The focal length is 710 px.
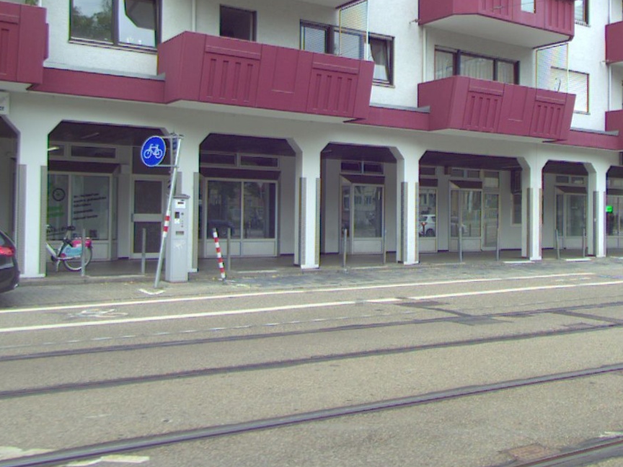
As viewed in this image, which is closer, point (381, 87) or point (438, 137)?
point (381, 87)

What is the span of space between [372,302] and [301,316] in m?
1.92

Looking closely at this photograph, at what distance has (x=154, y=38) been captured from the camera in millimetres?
14791

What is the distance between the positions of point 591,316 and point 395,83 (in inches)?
397

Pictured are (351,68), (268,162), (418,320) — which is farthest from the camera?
(268,162)

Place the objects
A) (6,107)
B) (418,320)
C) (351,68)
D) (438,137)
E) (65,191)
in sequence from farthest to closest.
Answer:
(438,137)
(65,191)
(351,68)
(6,107)
(418,320)

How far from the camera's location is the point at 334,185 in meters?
22.4

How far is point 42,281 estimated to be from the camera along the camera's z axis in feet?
43.0

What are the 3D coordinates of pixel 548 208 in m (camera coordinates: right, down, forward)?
(9.38, -0.95, 28.24)

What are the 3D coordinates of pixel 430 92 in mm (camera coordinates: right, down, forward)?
(3087, -3500, 18210)

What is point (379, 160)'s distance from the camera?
2351cm

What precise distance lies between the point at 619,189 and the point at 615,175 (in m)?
1.49

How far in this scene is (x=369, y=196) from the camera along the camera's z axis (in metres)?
22.8

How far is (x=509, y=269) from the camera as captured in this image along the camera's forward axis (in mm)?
17744

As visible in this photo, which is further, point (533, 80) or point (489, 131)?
point (533, 80)

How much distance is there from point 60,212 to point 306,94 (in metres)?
6.89

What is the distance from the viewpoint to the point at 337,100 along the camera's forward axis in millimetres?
15868

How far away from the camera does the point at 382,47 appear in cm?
1862

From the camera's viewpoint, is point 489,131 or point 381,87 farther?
point 489,131

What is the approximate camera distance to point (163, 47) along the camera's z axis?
47.1 feet

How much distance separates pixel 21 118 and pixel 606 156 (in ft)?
61.0

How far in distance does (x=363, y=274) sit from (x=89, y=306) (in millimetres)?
6926

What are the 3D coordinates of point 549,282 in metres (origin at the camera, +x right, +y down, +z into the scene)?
(4.74, 0.92, 14.28)
